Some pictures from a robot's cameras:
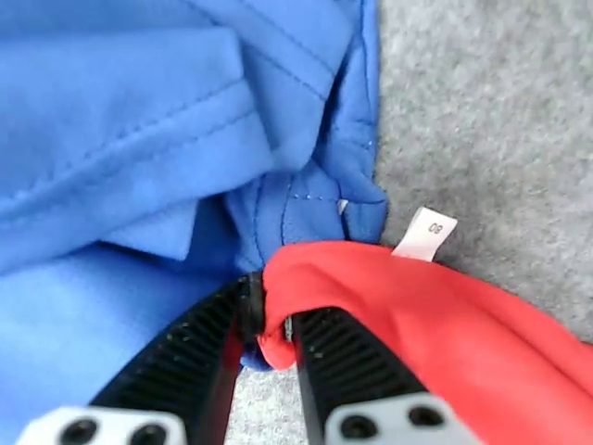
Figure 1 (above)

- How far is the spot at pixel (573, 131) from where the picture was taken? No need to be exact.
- roughly 12 centimeters
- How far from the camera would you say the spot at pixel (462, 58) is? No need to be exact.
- roughly 11 centimeters
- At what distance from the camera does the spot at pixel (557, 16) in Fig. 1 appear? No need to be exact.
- roughly 11 centimeters
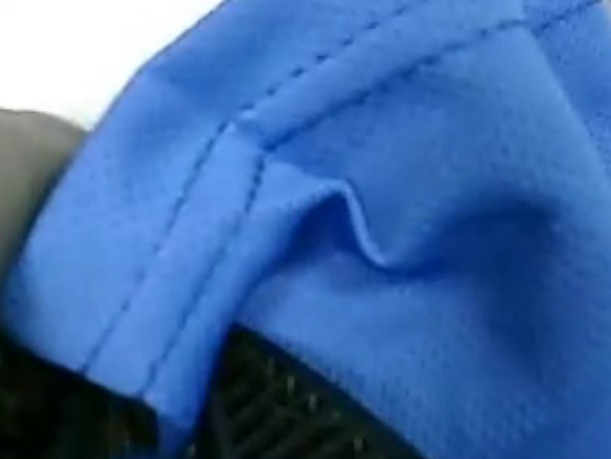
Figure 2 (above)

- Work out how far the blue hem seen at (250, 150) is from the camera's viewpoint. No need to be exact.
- roughly 12 centimeters
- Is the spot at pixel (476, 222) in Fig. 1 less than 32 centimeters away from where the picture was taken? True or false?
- true
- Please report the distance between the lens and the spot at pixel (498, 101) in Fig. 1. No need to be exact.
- roughly 12 centimeters
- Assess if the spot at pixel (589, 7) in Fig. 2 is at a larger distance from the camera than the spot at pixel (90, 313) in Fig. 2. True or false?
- true
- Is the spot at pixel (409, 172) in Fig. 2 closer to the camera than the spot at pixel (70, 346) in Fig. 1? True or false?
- false
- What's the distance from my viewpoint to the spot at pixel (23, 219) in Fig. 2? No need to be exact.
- roughly 11 centimeters
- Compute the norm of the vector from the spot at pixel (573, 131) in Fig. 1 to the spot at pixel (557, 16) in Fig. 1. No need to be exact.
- roughly 3 centimeters
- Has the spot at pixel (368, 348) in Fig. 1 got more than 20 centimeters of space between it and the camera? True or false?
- false
